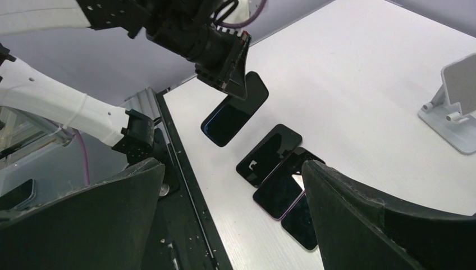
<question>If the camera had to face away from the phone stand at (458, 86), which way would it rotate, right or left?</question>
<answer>left</answer>
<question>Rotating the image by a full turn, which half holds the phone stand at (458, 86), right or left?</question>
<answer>right</answer>
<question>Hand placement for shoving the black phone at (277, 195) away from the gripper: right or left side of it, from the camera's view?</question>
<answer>left</answer>
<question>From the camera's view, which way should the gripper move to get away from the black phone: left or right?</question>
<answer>left</answer>
